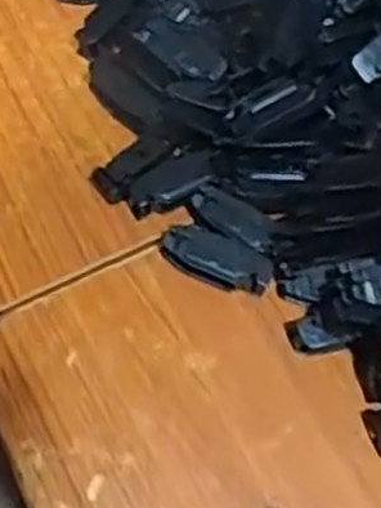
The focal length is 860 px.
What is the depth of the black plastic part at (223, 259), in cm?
38.5
